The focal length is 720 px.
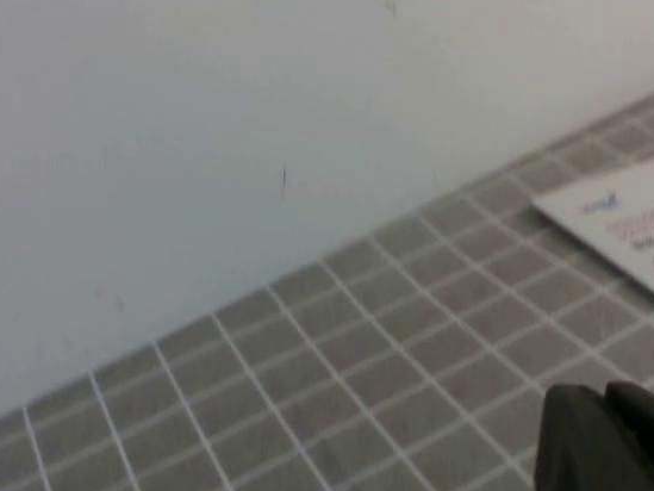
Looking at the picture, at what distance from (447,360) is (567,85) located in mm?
306

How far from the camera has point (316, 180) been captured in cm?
57.6

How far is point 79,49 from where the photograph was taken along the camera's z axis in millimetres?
432

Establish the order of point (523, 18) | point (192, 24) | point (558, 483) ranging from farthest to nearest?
point (523, 18)
point (192, 24)
point (558, 483)

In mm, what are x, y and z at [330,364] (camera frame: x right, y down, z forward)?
(3, 88, 533)

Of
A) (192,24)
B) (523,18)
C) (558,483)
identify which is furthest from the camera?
(523,18)

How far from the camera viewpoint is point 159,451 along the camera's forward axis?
1.608 ft

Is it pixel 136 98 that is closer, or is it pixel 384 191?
pixel 136 98

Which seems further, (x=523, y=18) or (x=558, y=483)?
(x=523, y=18)

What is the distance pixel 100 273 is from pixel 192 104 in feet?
0.462

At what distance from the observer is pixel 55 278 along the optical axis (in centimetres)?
50.4

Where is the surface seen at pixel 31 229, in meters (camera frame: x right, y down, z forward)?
(-0.196, -0.011, 0.476)

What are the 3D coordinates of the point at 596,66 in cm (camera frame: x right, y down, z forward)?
(24.8, -16.6, 67.7)

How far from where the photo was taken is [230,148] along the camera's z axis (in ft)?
1.706

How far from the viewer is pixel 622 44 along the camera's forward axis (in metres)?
0.681

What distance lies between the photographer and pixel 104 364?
1.851ft

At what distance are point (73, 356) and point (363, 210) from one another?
0.864ft

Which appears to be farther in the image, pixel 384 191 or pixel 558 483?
pixel 384 191

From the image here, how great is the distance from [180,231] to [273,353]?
0.117m

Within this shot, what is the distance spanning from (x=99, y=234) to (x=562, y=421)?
0.447 metres

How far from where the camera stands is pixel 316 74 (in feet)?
1.727

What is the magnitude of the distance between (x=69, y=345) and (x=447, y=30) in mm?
377

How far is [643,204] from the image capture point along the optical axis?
0.626 metres
